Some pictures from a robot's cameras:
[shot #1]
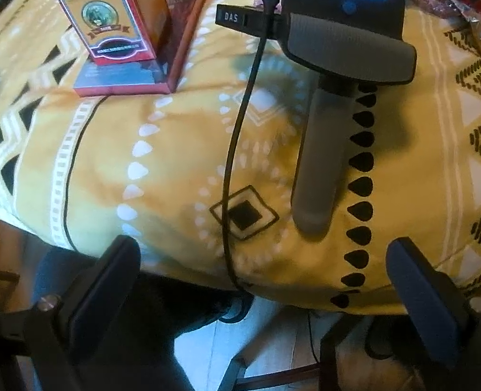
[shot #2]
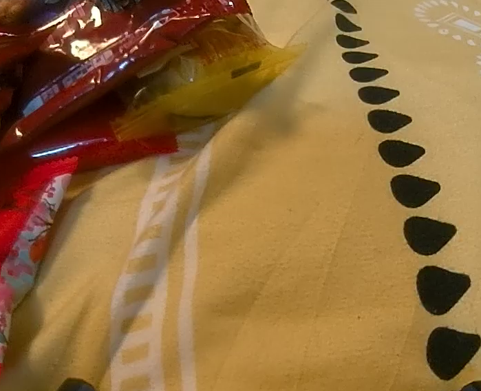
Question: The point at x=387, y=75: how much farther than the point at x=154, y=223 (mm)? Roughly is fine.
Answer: About 54 mm

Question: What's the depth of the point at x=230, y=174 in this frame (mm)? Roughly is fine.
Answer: About 142 mm

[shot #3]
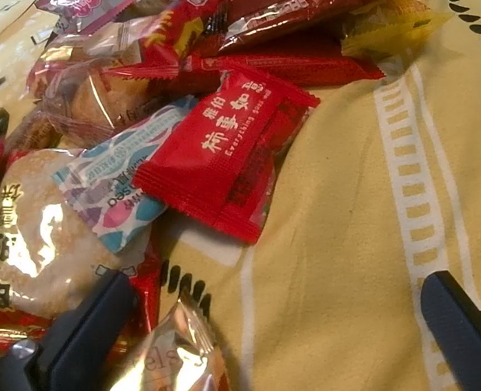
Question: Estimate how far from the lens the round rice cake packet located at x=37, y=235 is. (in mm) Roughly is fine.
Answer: About 111 mm

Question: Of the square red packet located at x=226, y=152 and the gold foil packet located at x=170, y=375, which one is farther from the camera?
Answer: The square red packet

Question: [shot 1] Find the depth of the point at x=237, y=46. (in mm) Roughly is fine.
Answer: About 271 mm

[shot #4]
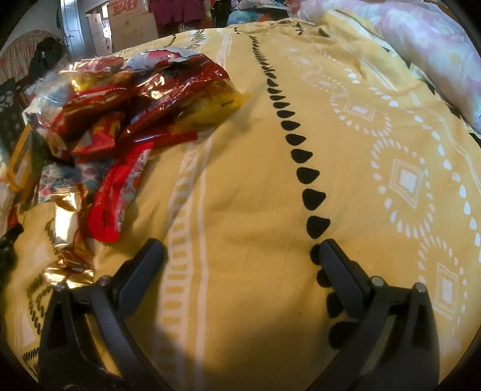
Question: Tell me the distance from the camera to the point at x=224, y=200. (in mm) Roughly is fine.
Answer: About 119 mm

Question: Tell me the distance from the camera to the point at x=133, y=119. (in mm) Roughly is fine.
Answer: About 138 mm

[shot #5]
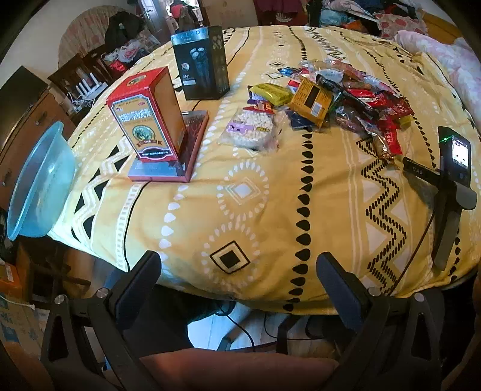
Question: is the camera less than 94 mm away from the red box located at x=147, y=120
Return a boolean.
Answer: False

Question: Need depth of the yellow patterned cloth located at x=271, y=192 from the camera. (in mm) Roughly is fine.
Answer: About 248 mm

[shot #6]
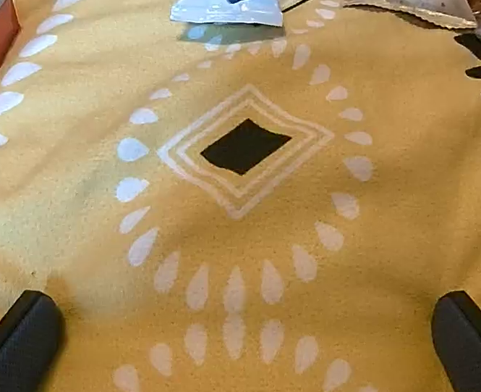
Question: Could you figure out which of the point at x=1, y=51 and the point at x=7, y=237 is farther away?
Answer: The point at x=1, y=51

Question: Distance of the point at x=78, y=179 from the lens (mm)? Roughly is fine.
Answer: About 123 mm

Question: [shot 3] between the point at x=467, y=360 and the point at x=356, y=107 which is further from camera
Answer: The point at x=356, y=107

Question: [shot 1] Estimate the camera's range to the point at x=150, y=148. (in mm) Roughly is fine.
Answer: About 236 mm

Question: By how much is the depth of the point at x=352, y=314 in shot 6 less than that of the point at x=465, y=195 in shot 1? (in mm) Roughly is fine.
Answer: 79 mm

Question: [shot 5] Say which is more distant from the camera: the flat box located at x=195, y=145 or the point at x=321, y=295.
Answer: The flat box located at x=195, y=145

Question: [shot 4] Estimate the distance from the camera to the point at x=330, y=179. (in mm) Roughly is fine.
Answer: About 122 mm

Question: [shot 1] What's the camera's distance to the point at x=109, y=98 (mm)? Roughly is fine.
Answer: About 266 mm

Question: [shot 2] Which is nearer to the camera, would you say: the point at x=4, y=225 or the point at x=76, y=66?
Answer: The point at x=4, y=225

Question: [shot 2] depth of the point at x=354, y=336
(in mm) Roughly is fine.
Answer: About 98 mm

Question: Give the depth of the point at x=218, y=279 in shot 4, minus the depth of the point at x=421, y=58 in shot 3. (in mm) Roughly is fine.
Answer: -67 mm

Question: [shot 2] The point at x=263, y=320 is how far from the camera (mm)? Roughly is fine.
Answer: About 104 mm

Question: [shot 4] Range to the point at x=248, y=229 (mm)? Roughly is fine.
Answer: About 106 mm

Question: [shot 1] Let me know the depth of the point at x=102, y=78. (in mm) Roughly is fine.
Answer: About 270 mm

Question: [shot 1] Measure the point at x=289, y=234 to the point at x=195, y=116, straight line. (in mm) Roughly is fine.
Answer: About 126 mm

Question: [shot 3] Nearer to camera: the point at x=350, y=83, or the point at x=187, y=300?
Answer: The point at x=187, y=300

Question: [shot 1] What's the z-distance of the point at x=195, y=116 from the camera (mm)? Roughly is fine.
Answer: About 243 mm

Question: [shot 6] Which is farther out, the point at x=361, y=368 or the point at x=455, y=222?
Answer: The point at x=455, y=222

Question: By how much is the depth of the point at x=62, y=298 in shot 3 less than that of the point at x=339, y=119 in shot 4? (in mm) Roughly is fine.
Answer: 62 mm

